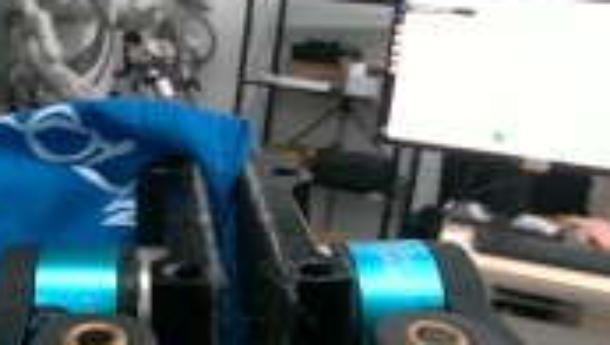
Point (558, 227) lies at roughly 179.4 cm from the camera.
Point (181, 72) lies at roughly 332.8 cm from the camera.
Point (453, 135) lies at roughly 181.6 cm from the camera.
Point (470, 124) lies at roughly 180.3 cm from the camera.
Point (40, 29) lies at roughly 273.1 cm from the camera.
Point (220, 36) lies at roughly 360.1 cm from the camera.
